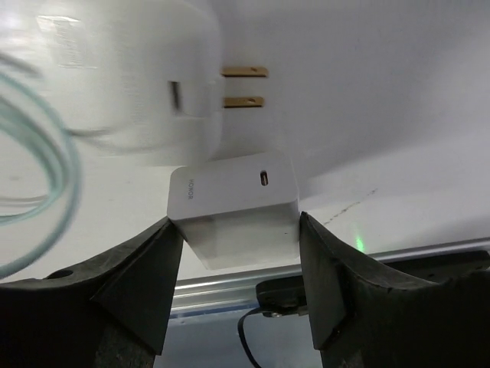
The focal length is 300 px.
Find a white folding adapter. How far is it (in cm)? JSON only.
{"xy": [233, 206], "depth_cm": 12.3}
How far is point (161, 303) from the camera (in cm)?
11.0
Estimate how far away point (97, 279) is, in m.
0.070
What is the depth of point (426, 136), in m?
0.149
